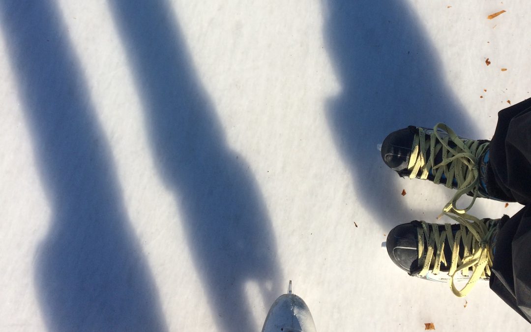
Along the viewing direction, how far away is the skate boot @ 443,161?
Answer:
I'd estimate 0.772 meters.
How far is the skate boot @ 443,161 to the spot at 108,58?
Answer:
I'd say 0.611 meters.
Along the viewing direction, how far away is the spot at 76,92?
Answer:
Looks like 0.861 meters.
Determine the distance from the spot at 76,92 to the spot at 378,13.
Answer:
My estimate is 0.573 meters.
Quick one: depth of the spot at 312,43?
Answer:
About 0.880 meters from the camera.
